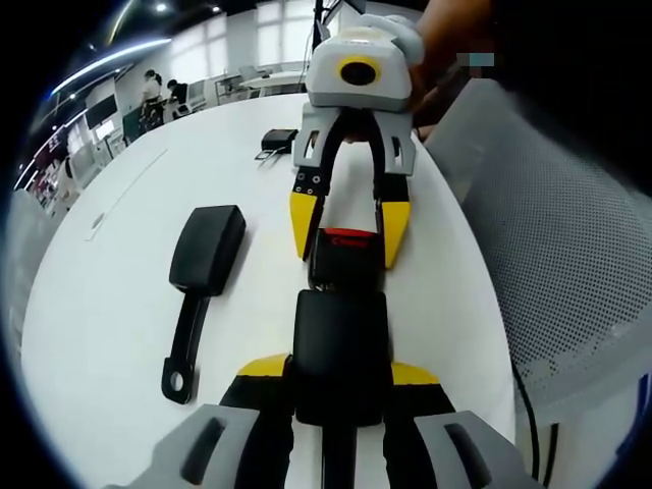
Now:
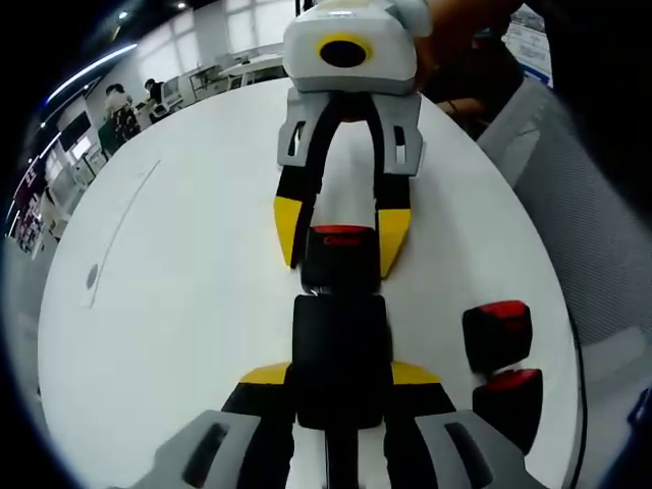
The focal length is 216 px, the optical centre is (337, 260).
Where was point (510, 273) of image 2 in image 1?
hidden
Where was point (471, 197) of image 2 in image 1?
hidden
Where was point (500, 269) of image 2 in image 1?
hidden
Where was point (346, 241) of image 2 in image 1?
moved
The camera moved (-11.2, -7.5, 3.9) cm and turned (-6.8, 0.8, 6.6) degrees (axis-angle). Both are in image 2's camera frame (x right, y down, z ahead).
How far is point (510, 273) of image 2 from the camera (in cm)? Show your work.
In image 1: hidden, so can't triangulate
Depth by eye ≈ 15.2 cm
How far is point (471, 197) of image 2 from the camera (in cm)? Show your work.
In image 1: hidden, so can't triangulate
Depth by eye ≈ 19.6 cm
